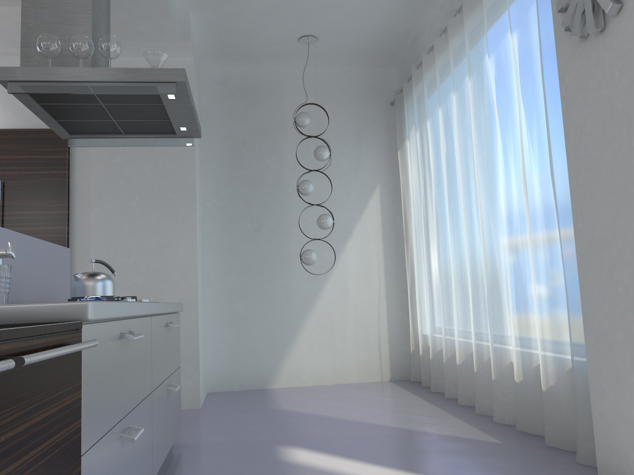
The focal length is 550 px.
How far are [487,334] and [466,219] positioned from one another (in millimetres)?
872

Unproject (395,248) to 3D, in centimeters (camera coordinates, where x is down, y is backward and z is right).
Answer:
(13, -605, 87)

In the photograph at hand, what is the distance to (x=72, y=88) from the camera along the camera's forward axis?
108 inches

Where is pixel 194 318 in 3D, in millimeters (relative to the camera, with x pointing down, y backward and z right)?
(715, -4860, -1088)

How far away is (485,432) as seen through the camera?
3516mm

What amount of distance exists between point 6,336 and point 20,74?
7.01 feet

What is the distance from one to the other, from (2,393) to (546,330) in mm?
2822

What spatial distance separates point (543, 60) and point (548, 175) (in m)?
0.64

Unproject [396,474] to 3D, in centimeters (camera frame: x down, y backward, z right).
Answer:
(119, -275, 40)

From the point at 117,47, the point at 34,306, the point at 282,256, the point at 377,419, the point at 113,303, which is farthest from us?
the point at 282,256

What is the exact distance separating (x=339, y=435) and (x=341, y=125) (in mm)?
3619

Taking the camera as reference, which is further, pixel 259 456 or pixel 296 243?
pixel 296 243

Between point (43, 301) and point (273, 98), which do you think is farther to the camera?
point (273, 98)

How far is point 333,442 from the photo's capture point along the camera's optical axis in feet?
11.2

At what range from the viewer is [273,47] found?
5661mm

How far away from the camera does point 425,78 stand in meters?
4.98

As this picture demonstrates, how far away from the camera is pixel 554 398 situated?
3.05 meters

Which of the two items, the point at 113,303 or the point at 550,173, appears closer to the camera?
the point at 113,303

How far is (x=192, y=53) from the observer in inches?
199

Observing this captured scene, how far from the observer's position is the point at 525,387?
3361mm

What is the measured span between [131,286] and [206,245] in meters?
1.14

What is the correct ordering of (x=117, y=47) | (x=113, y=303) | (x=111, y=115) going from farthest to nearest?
(x=111, y=115) > (x=117, y=47) > (x=113, y=303)

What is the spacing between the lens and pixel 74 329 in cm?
148
